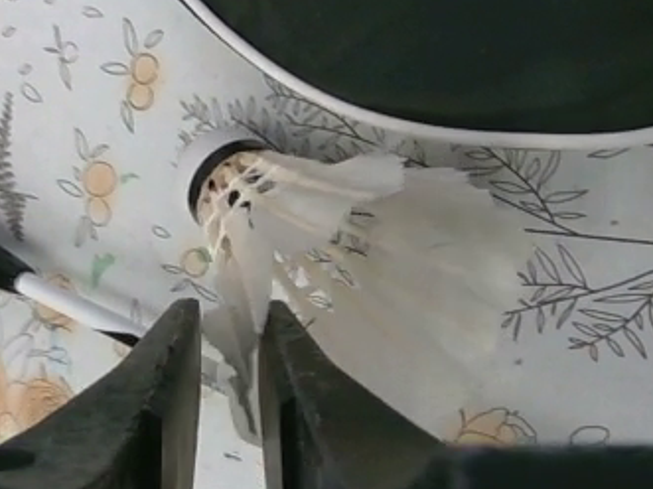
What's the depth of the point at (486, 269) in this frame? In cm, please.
About 17.5 centimeters
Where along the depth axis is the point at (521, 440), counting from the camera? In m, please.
About 0.179 meters
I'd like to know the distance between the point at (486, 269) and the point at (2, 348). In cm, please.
About 16.8 centimeters
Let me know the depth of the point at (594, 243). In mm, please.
About 169 millimeters
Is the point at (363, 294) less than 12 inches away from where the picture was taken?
Yes
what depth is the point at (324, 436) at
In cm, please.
About 8.3 centimeters
